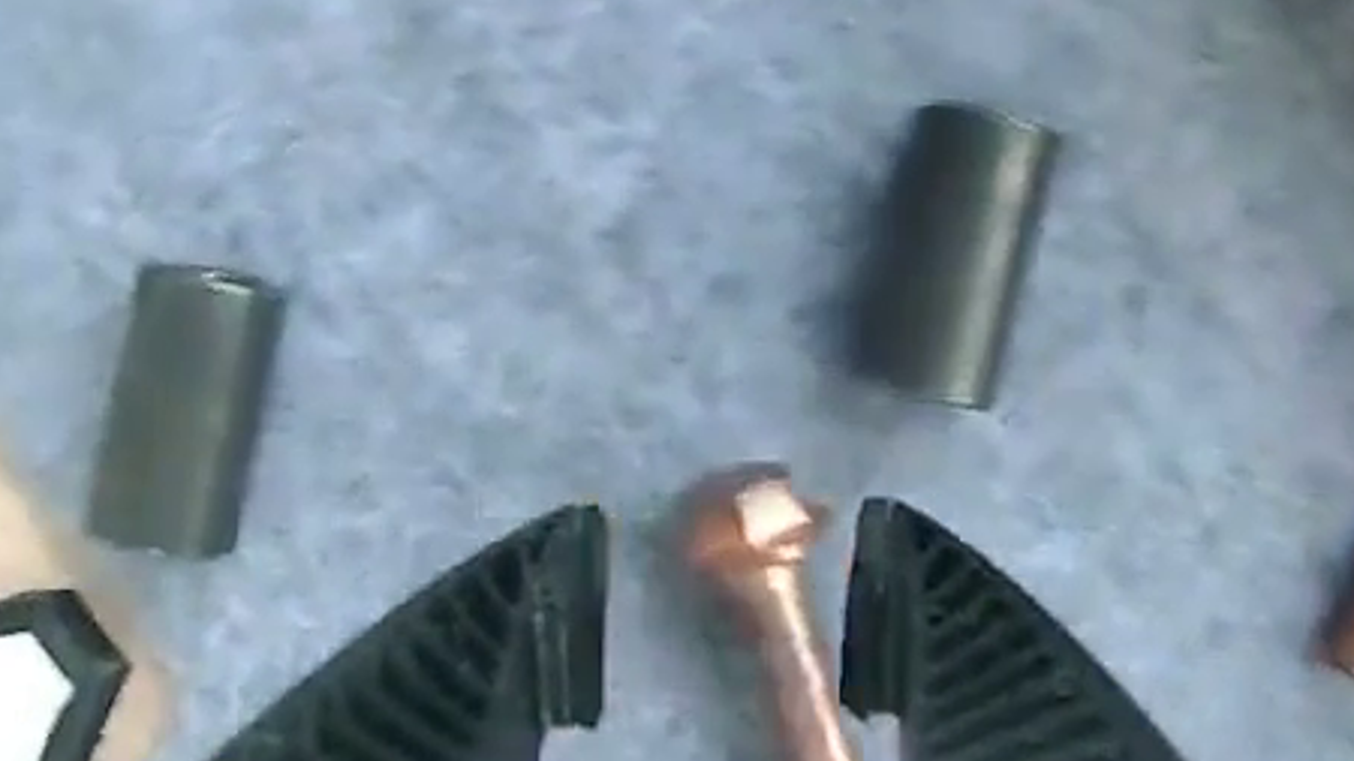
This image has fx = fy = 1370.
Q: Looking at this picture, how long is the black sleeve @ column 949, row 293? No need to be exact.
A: Approximately 4 cm.
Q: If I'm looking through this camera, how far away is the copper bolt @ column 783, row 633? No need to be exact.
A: Approximately 17 cm.
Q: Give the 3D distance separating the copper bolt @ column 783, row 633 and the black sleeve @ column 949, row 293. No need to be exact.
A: Approximately 5 cm.
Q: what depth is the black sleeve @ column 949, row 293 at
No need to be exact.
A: Approximately 17 cm.
